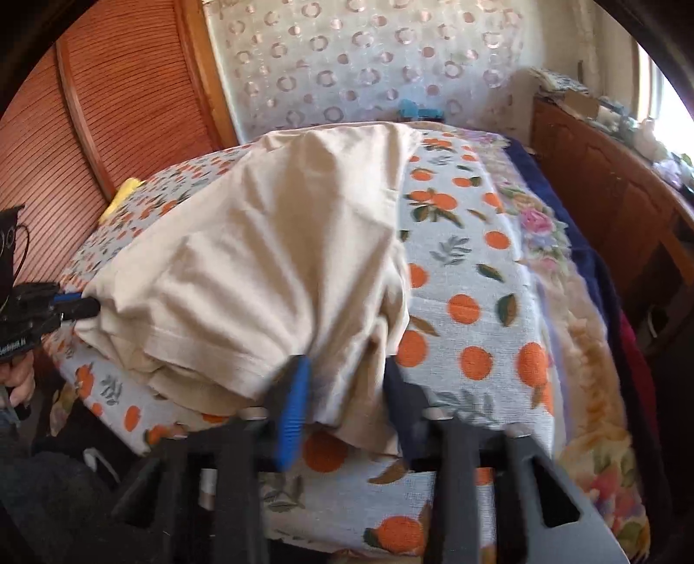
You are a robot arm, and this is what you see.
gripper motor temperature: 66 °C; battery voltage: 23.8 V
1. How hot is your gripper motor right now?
My gripper motor is at 66 °C.
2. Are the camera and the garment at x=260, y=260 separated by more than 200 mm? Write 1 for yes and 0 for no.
0
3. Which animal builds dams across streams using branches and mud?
The beaver
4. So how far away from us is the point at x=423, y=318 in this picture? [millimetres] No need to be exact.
About 138 mm
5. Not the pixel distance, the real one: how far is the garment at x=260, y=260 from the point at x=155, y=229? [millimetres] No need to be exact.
About 134 mm
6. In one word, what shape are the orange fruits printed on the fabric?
Round
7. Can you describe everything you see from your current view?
A cream-coloured piece of cloth, which looks like a garment, lies spread over a bed with a fruit-patterned cover. Dark gripper jaws are in the foreground, and another gripper with a hand near it is at the left edge. Behind are a patterned curtain or wall covering, reddish-brown wooden panels on the left and a cluttered wooden cabinet on the right.
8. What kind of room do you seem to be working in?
It looks like a bedroom.
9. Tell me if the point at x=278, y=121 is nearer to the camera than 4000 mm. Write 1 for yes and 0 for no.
1
